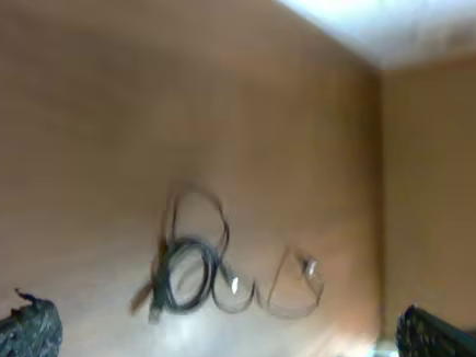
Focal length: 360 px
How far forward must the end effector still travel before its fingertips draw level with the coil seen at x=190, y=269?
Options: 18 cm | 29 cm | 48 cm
29 cm
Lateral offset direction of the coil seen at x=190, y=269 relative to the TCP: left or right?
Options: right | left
left
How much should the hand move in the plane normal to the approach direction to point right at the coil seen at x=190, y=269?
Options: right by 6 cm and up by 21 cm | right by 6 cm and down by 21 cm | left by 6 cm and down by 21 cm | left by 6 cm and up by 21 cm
left by 6 cm and down by 21 cm
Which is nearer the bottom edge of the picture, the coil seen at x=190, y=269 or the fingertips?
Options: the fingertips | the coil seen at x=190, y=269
the fingertips
